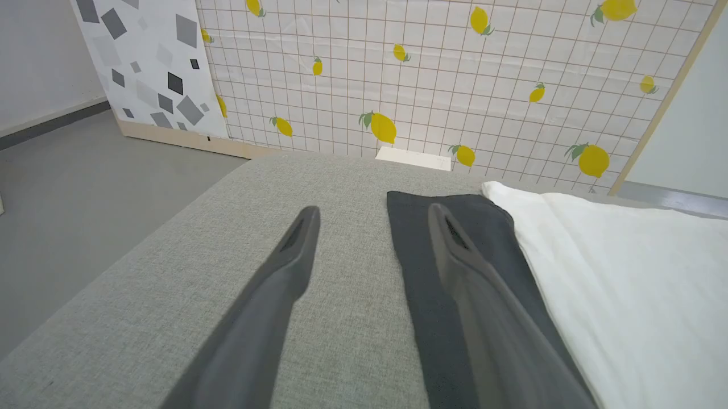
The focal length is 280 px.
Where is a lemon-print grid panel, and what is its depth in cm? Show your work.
Location: (433, 74)
Endpoints: (222, 97), (664, 97)
Span in the image = 664 − 222 = 442 px
Physical span ≈ 124.1 cm
Distance from the camera = focal length × physical span ÷ span in the image = 280 × 124.1 ÷ 442 = 78.6 cm
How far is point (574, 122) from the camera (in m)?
0.711
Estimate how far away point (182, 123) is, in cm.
107.0
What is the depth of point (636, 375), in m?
0.148
